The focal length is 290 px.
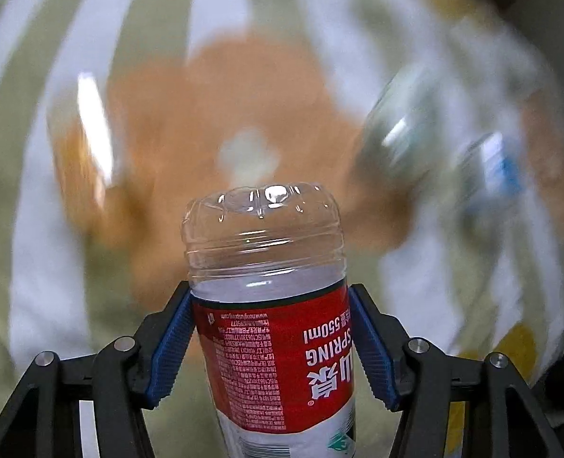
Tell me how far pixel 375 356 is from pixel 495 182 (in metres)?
0.262

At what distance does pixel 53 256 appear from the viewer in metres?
0.153

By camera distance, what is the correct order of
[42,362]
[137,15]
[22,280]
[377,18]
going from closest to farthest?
[42,362]
[22,280]
[137,15]
[377,18]

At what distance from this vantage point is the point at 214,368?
0.098m

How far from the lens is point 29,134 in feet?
0.538

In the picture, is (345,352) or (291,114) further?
(291,114)

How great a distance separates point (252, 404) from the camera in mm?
89

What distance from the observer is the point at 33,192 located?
0.157m

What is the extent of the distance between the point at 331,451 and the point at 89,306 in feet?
0.535

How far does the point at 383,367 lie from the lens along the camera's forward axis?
76 mm

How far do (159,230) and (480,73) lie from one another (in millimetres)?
563

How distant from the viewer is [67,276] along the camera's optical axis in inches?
6.05

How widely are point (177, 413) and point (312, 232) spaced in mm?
171

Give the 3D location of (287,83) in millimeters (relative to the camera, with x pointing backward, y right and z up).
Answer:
(-258, 6, 140)

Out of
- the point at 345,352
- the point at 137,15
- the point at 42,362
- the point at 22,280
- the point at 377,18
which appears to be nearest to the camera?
the point at 42,362

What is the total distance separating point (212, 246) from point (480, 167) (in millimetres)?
278

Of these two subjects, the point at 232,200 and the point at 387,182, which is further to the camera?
the point at 387,182

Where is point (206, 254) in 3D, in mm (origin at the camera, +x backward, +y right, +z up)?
(-97, -26, -9)

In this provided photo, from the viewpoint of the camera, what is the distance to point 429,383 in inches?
2.46

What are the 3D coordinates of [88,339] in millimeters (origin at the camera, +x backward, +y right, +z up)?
(-148, -124, -72)

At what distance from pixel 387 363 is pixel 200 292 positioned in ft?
0.218

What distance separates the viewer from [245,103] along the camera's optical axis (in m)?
0.237

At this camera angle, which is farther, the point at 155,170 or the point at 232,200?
the point at 155,170
